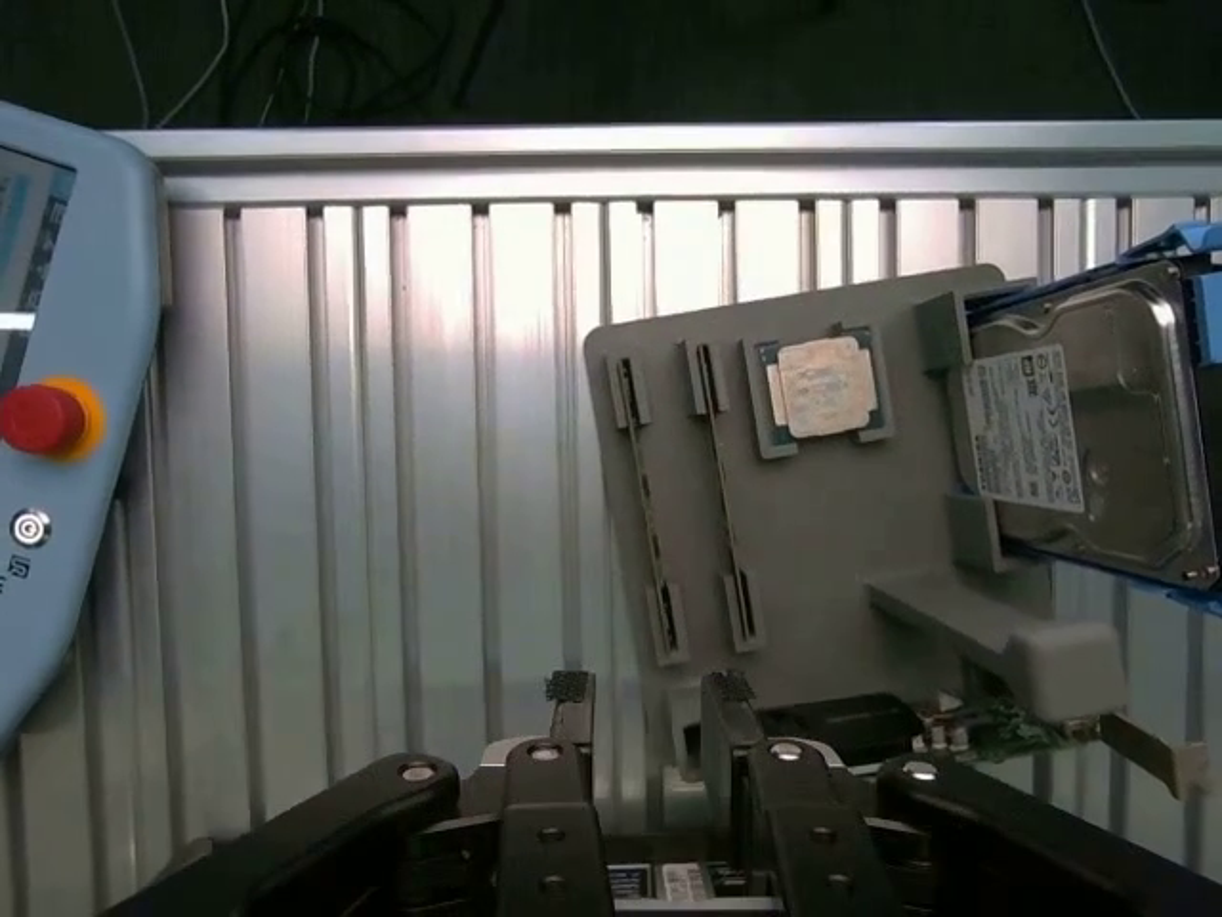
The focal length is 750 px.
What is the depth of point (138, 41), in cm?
118.9
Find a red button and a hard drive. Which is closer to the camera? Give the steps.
Red button: pixel (41, 415), depth ≈ 30.3 cm
Hard drive: pixel (1083, 430), depth ≈ 26.2 cm
Depths: 26.2 < 30.3
Closer to the camera: hard drive
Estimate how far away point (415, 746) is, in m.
0.369
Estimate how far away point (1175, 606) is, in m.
0.380
